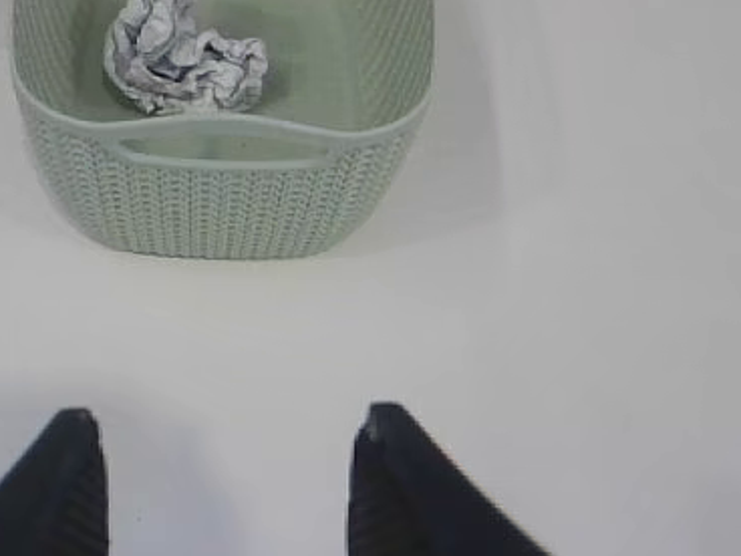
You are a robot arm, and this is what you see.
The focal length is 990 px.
<question>The basket at (230, 168) is how far from the camera?
A. 7.5 in B. 2.5 in C. 4.3 in D. 13.0 in</question>
<answer>D.</answer>
